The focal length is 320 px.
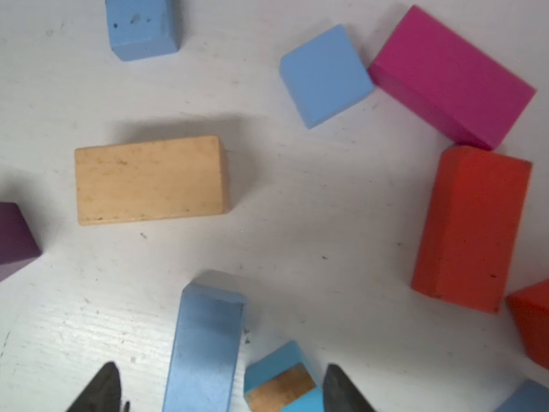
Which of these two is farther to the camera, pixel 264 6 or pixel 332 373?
pixel 264 6

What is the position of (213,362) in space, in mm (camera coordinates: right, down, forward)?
(-27, 63, 135)

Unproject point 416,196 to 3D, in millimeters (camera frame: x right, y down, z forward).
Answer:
(64, -4, 158)

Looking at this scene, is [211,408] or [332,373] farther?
[211,408]

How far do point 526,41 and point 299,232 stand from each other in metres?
0.13

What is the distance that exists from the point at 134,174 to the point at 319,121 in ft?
0.27

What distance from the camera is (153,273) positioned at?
14.7cm

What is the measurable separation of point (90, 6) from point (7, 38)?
0.151 ft

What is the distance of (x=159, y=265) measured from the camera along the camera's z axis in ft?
0.48

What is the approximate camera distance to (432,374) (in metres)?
0.16

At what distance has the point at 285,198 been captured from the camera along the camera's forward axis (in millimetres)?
153

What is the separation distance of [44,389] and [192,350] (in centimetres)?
8.3

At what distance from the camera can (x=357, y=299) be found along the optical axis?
0.15 metres

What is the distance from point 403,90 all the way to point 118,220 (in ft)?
0.43

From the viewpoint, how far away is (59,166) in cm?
14.3

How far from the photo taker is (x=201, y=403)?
0.14 meters

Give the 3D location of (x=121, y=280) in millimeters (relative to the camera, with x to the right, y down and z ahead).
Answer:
(-76, 34, 146)

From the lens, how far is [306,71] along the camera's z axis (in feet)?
0.46

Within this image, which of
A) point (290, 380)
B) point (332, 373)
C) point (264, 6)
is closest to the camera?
point (332, 373)

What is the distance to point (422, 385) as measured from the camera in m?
0.16

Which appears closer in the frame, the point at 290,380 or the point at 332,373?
the point at 332,373

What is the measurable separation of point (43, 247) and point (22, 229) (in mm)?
13

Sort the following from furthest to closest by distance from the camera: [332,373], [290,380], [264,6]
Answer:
[264,6] > [290,380] > [332,373]
